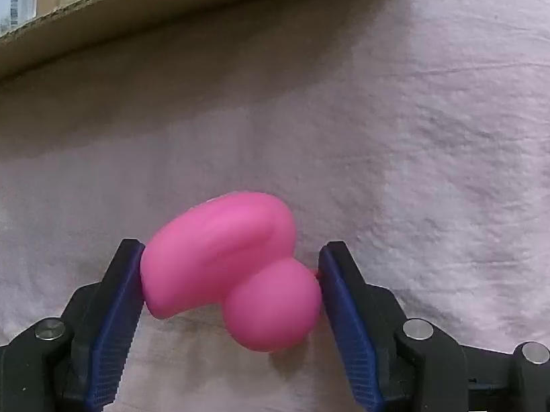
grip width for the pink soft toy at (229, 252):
0.041 meters
